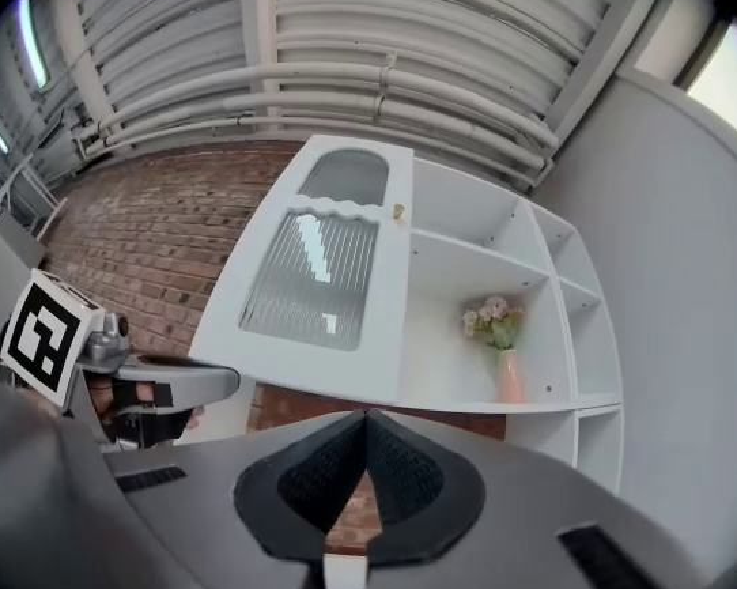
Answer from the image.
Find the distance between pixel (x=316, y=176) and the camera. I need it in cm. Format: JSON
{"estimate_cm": 43.8}
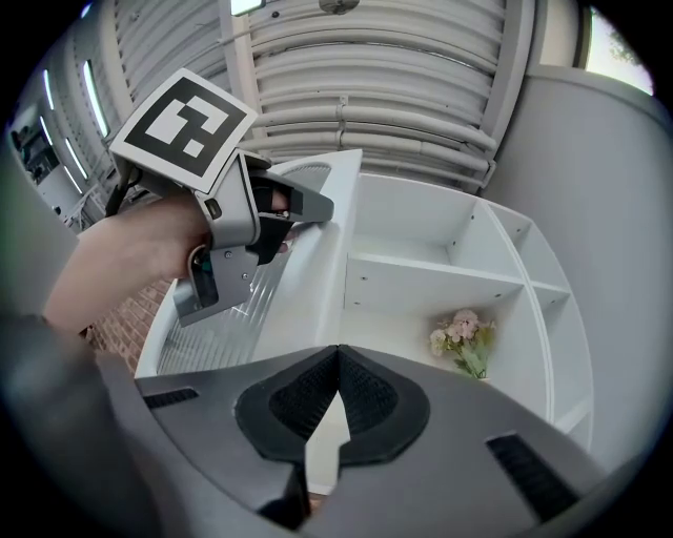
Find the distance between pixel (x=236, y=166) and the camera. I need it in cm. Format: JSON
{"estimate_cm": 7.4}
